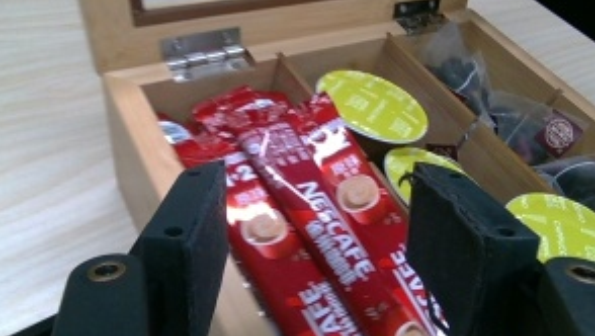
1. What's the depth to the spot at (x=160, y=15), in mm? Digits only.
180
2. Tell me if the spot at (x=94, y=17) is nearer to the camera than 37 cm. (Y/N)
Y
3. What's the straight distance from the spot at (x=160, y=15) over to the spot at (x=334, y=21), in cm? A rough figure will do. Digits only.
9
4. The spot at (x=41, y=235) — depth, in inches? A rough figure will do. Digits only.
8
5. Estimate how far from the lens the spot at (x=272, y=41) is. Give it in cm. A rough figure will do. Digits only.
22
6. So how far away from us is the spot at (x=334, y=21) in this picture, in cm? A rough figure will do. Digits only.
23
